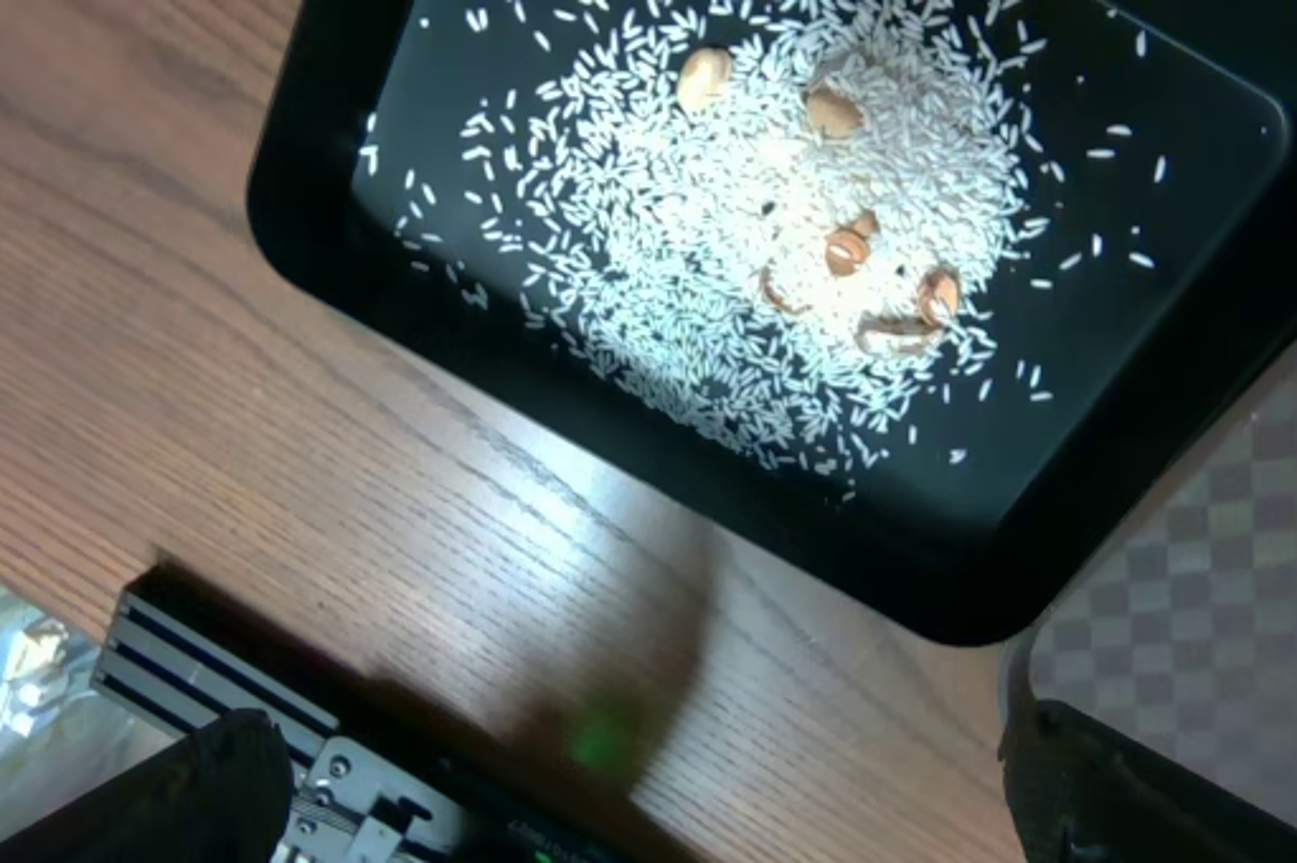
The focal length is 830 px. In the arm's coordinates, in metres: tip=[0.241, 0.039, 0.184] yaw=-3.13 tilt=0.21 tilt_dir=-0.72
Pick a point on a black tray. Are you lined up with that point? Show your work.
Black tray: pixel (1277, 100)
Going straight down, the gripper lands at: (726, 381)
Offset right in the picture ≈ 0.146 m
Offset up in the picture ≈ 0.086 m
Picture right, in the arm's axes = (cos(yaw), sin(yaw)) = (cos(-3.13), sin(-3.13)) = (-1.000, -0.012)
Picture up, in the arm's axes = (-sin(yaw), cos(yaw)) = (0.012, -1.000)
Move = offset right × picture right + offset up × picture up = 0.146 × (-1.000, -0.012) + 0.086 × (0.012, -1.000) = (-0.145, -0.088) m
Goal = tip + move = (0.241, 0.039) + (-0.145, -0.088) = (0.096, -0.049) m
Length of the move = √((-0.145)² + (-0.088)²) = 0.170 m
Lined up (within 0.02 m)? 0.170 ≥ 0.02, so no
